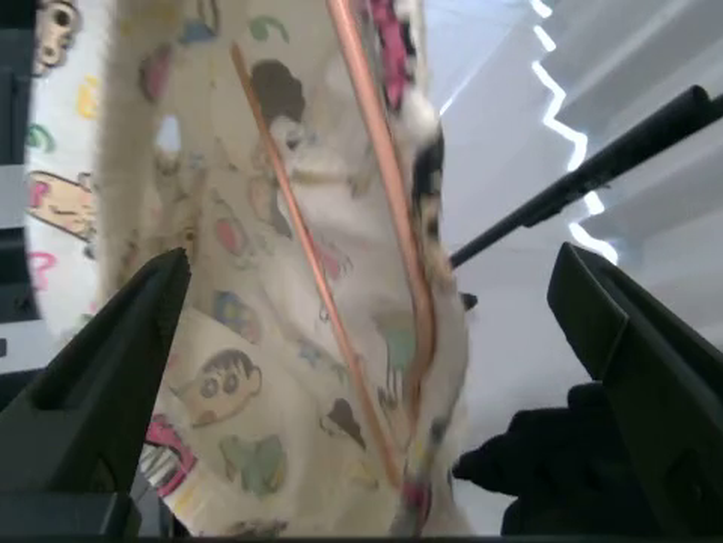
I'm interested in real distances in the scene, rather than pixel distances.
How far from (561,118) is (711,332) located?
0.754 m

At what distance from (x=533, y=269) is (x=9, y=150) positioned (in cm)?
124.4

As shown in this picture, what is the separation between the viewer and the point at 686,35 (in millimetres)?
1327

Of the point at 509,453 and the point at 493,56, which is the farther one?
the point at 493,56

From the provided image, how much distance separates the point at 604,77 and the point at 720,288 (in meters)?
0.732

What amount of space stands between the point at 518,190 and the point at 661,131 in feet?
2.861

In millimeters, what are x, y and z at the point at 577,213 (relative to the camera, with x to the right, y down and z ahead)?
(639, -172, 1477)

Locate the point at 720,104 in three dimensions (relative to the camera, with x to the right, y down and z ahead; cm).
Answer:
(36.3, -16.9, 50.8)

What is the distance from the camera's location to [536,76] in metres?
1.602

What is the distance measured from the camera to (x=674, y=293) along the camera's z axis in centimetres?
139.2

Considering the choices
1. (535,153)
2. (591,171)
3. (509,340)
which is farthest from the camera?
(535,153)

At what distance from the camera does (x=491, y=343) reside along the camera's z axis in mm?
1222

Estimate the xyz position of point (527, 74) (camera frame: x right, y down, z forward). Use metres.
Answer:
(0.533, -0.633, 1.591)

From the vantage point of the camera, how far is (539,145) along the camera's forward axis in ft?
4.939

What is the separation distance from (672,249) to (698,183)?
0.610ft

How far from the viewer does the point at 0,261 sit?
33.3cm

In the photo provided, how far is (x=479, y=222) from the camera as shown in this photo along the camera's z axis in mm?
1337

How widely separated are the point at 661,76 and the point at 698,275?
565mm

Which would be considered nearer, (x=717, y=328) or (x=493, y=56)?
(x=717, y=328)

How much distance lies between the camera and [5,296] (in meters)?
0.336

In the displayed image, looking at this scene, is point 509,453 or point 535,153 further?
point 535,153

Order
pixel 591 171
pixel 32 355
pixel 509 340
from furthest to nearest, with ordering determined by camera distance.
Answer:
pixel 509 340 → pixel 591 171 → pixel 32 355

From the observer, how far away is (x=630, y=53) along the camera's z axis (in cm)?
147.7
